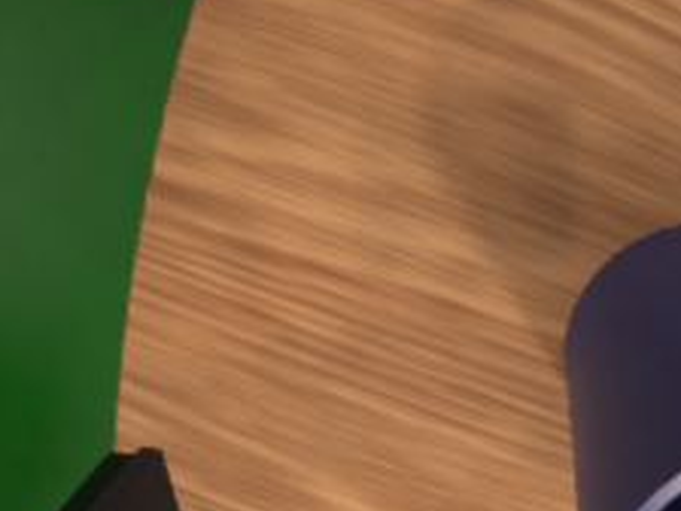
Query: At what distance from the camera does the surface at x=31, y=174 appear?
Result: 0.972m
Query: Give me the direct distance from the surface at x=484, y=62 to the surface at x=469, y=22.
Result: 0.012m
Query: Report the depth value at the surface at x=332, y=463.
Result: 0.240m
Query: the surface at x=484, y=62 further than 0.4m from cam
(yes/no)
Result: no
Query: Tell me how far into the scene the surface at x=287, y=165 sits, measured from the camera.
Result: 0.210m
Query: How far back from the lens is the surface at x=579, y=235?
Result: 0.192m
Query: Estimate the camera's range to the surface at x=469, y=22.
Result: 0.183m
